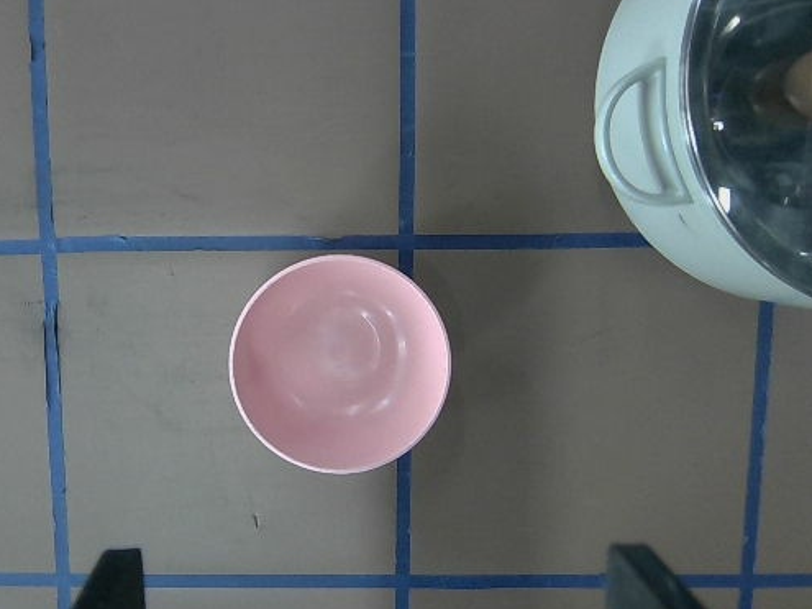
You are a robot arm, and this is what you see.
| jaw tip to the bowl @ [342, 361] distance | 34.7cm |
